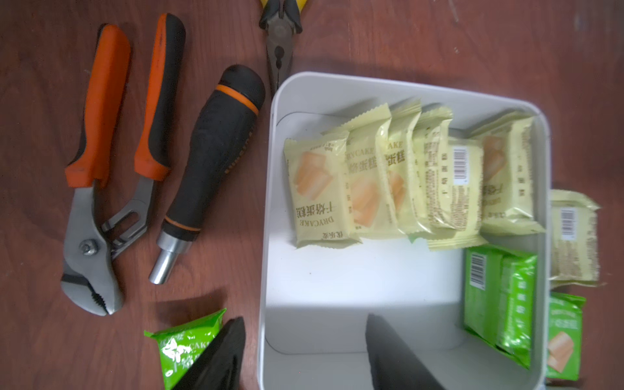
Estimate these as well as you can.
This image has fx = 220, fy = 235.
- Suppose the robot wants the green packet near x=183, y=342 dead centre in its view. Should it rotate the camera left or right?
= left
- If the pale packet near x=315, y=159 were nudged slightly to the right in the image, would the gap between it and the green packet near x=183, y=342 in the photo shrink?
= no
